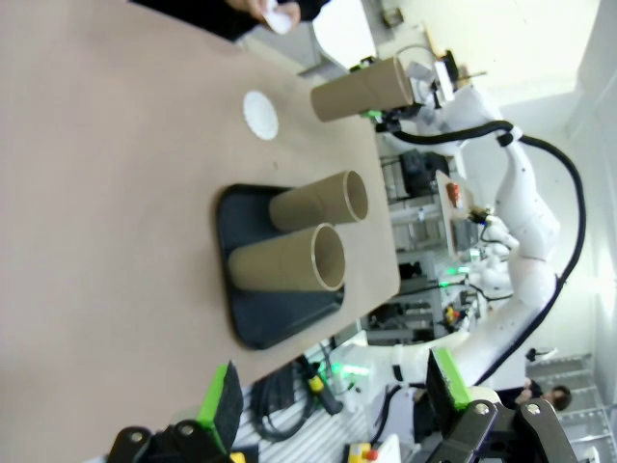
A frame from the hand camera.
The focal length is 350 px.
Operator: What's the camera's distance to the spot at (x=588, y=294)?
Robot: 3.64 m
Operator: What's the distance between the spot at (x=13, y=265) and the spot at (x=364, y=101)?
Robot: 0.54 m
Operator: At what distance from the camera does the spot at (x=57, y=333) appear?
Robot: 0.28 m
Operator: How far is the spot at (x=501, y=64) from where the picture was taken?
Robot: 3.74 m
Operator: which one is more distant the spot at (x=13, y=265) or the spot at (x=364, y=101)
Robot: The spot at (x=364, y=101)
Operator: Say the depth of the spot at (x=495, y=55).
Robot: 3.76 m
